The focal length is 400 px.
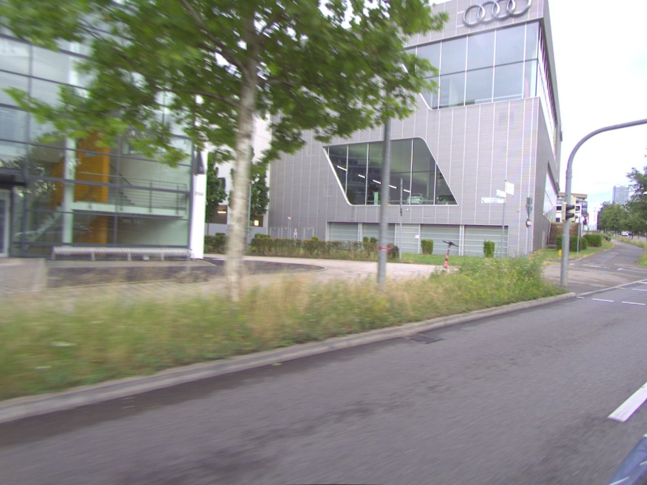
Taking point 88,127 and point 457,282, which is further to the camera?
point 457,282

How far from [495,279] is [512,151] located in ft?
94.9

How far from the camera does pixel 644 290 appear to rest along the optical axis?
12968 mm

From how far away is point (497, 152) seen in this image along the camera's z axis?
35.3 m

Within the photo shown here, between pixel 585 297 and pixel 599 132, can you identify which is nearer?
pixel 585 297

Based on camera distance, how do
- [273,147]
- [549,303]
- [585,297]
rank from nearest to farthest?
[273,147]
[549,303]
[585,297]

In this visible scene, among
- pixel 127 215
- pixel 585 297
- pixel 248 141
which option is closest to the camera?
pixel 248 141

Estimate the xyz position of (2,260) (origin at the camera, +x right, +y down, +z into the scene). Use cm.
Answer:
(-1068, 56, 1368)

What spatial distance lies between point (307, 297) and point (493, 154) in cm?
3390

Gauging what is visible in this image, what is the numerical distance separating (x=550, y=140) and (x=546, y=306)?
41245 millimetres

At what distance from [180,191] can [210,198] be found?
18481 millimetres

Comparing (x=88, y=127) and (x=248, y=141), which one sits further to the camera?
(x=88, y=127)

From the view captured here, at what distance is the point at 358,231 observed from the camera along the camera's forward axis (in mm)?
42963

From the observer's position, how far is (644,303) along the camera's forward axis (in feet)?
33.2

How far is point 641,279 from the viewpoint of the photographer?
16405 millimetres

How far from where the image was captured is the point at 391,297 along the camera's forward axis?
25.7ft

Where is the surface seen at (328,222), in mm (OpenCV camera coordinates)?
(672, -2152, 45352)

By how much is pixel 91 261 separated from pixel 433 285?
1208 cm

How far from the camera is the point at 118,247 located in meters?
16.5

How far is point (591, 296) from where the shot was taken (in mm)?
11231

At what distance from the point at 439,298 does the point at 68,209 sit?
14.4 m

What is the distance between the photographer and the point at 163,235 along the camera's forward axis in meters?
18.9

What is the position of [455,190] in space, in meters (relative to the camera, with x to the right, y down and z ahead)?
(12.39, -4.66, 37.31)
